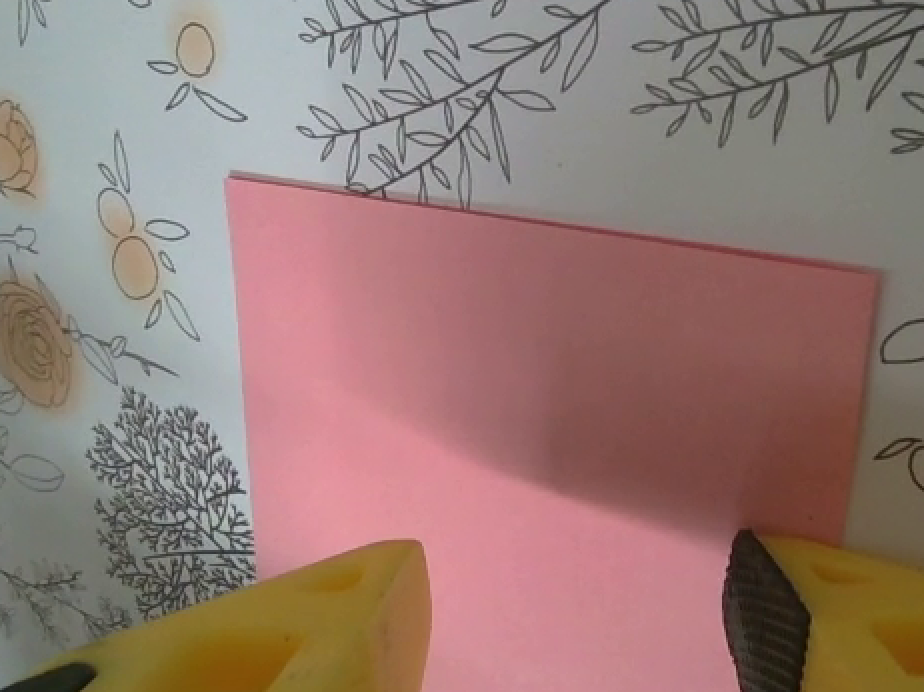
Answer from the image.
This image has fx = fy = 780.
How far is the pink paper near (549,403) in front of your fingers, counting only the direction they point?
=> 15 mm
